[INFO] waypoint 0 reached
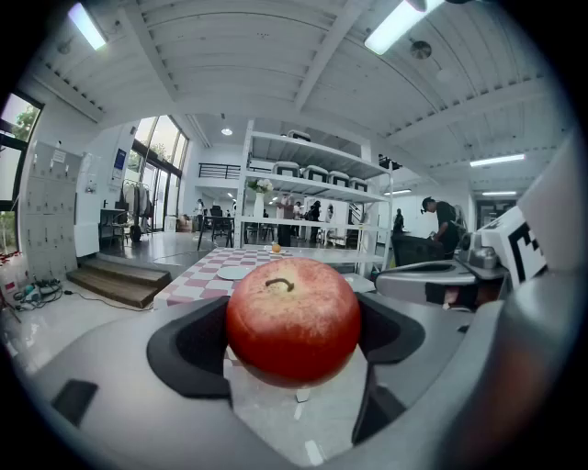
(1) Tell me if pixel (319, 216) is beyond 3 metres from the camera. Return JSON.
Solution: {"answer": true}
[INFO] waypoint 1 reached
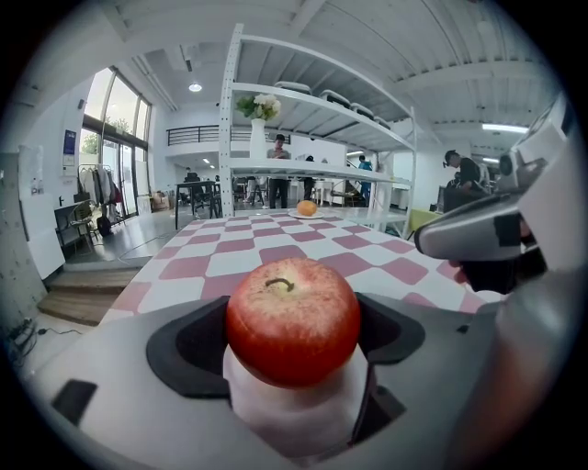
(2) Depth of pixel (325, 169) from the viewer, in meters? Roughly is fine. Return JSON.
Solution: {"answer_m": 0.8}
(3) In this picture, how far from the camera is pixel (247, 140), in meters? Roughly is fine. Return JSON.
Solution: {"answer_m": 5.2}
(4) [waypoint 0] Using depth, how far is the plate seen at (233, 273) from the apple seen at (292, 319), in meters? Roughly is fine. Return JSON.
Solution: {"answer_m": 0.6}
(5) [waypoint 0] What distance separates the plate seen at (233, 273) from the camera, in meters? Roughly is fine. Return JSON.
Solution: {"answer_m": 0.6}
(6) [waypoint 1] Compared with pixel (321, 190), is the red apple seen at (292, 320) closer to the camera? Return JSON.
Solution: {"answer": true}
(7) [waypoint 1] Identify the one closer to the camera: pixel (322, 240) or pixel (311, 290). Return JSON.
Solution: {"answer": "pixel (311, 290)"}
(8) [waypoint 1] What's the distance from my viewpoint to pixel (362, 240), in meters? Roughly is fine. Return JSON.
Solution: {"answer_m": 0.3}
